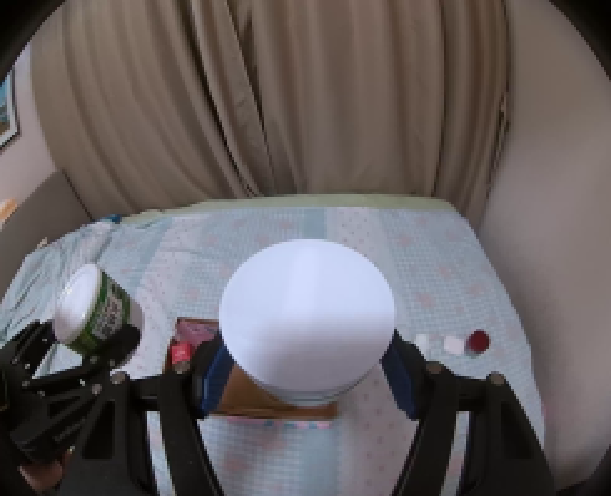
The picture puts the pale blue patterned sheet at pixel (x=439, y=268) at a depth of 22 inches.
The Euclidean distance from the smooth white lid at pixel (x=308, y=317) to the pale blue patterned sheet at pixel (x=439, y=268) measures 23 inches.
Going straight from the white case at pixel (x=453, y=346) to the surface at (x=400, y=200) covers 21 inches.
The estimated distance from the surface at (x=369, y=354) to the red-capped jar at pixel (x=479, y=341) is 18 inches.
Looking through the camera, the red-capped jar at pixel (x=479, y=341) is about 14 inches away.
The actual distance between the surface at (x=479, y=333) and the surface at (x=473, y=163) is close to 26 inches.
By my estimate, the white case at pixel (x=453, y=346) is 16 inches from the camera.
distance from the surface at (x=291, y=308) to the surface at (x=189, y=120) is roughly 34 inches
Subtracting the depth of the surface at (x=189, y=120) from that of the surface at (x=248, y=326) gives -22 inches.
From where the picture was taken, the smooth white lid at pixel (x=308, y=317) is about 3 inches away.
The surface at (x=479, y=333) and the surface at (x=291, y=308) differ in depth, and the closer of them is the surface at (x=291, y=308).
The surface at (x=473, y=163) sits 27 inches from the camera.
